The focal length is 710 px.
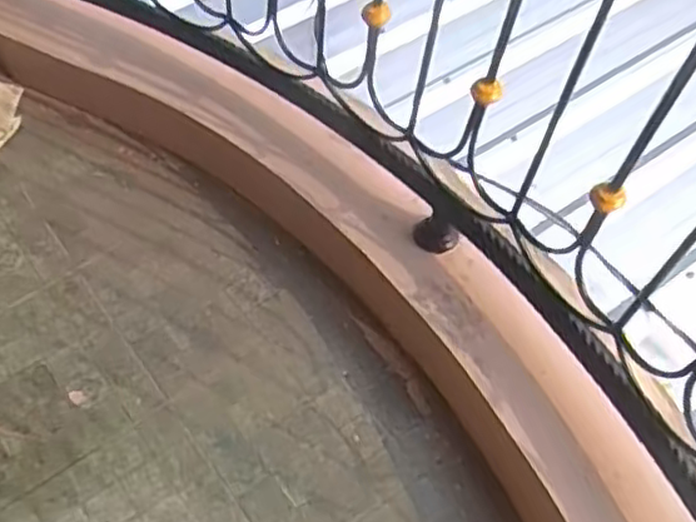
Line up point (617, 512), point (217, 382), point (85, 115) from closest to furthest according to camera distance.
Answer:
point (617, 512), point (217, 382), point (85, 115)

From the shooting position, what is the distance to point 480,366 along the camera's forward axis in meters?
1.104

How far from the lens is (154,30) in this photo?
1.280m

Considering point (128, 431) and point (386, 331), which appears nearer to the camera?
point (128, 431)

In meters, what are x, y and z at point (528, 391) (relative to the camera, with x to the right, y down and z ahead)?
(0.259, 0.195, 1.091)

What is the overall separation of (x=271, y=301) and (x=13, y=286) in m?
0.481

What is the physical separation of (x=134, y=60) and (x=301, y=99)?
14.25 inches

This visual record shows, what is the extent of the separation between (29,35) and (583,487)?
4.215 ft

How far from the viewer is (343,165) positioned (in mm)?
1239

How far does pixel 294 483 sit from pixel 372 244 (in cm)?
42.5

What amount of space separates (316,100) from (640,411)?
0.670 m

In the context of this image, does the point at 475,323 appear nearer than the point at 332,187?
Yes

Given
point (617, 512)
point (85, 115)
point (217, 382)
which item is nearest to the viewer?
point (617, 512)

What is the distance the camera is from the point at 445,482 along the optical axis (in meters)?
1.127

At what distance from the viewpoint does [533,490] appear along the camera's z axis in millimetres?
1111

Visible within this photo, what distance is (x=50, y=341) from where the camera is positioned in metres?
1.197

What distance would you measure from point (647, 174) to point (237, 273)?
1142 mm

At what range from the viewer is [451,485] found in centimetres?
112.6

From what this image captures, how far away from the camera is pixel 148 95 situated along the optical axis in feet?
4.510

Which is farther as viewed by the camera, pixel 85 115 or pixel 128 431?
pixel 85 115

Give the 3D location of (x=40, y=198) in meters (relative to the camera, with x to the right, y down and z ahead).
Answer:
(-0.606, -0.124, 1.345)

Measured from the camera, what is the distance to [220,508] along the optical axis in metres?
1.067

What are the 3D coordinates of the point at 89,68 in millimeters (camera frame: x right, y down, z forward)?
(-513, -380, 1384)
